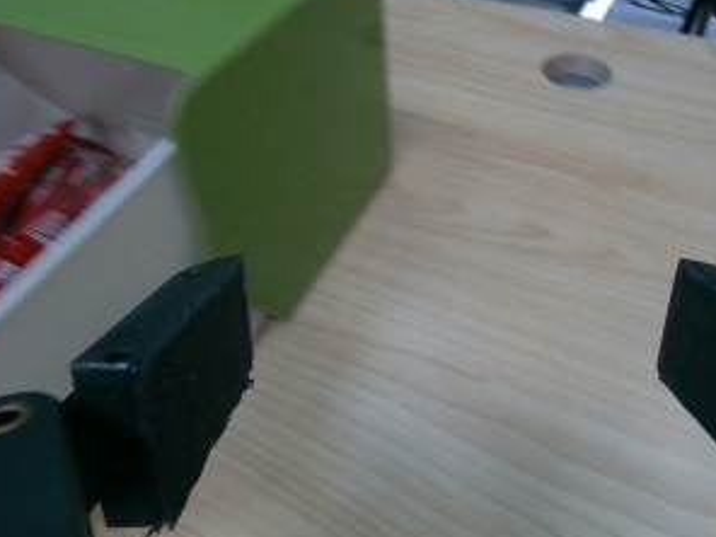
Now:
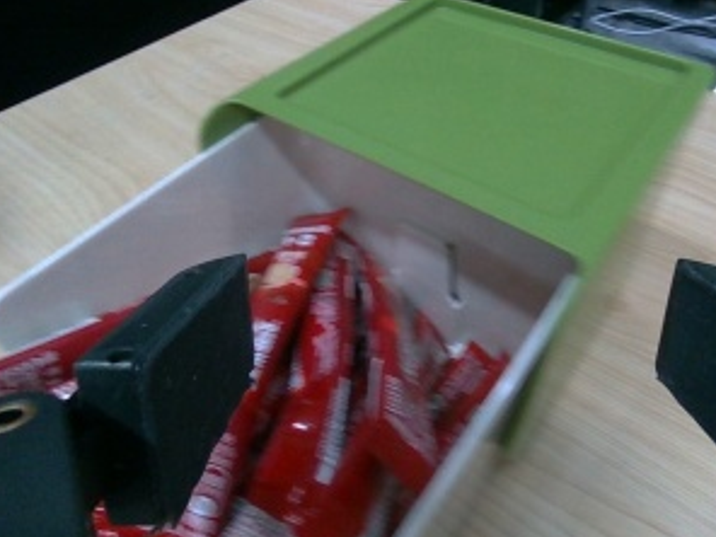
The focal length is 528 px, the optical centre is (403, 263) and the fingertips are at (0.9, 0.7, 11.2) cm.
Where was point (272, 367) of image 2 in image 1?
out of view
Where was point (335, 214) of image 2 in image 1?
[68, 120]
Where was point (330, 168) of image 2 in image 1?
[58, 75]
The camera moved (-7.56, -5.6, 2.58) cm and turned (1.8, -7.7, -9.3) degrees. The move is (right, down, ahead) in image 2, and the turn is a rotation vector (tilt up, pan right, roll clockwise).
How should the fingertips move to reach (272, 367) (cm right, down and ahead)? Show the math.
Match in image 1: out of view, so can't triangulate
Estimated depth ≈ 16.5 cm
Right of the camera = (x - centre x) * depth / focal length = (272 - 403) * 16.5 / 528 = -4.1 cm
Down from the camera = (y - centre y) * depth / focal length = (367 - 263) * 16.5 / 528 = 3.2 cm
From the fingertips = (right, down, depth) - fingertips = (-4.1, 3.2, 16.5) - (0.9, 0.7, 11.2) = (-5.0, 2.5, 5.3) cm
If I closed now, would that point be between the fingertips? no
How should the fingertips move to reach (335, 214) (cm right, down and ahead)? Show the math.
Match in image 1: (68, 120)
Lens distortion: small
With the camera's turn undone = (68, 120) rotated by (-1.8, 7.7, 9.3) degrees = (186, 104)
Disparity in x = 186 - 335 = -149 px
Pixels from centre = 186 - 403 = -217 px
Depth = (focal length * move right - pixels from centre * move ahead) / disparity = (528 * (-7.56) - (-217) * 2.58) / (-149) = (-3991.68 - (-559.86)) / (-149) = -3431.82 / (-149) = 23.0 cm
Right of the camera = (x - centre x) * depth / focal length = (335 - 403) * 23.0 / 528 = -3.0 cm
Down from the camera = (y - centre y) * depth / focal length = (214 - 263) * 23.0 / 528 = -2.1 cm
From the fingertips = (right, down, depth) - fingertips = (-3.0, -2.1, 23.0) - (0.9, 0.7, 11.2) = (-3.9, -2.8, 11.8) cm
If I closed now, would that point be between the fingertips? no
